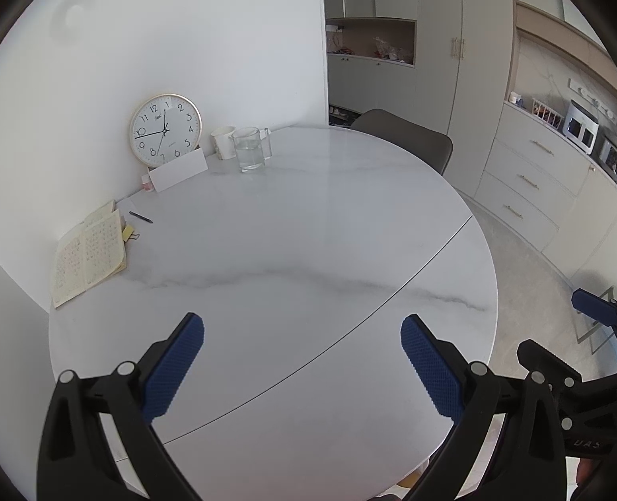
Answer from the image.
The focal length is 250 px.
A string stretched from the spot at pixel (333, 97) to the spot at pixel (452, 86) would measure 1436 millimetres.
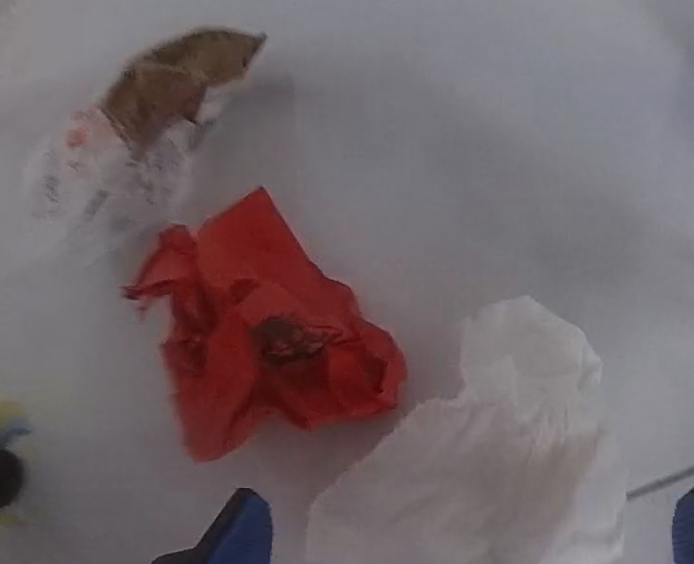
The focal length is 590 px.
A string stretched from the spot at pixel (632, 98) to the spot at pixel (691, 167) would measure 34 millimetres.
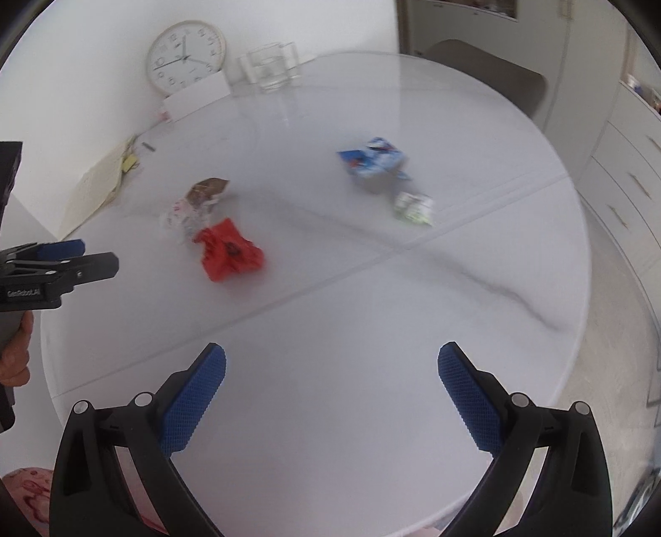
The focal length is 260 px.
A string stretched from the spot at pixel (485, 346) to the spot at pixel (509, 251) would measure 109 millimetres.
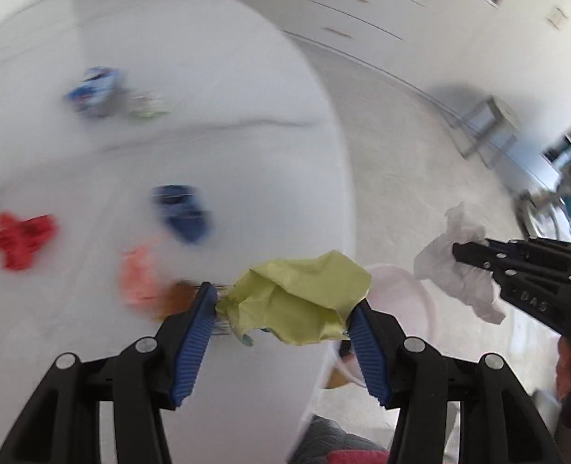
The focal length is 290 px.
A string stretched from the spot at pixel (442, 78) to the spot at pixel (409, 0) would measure 621 millimetres.
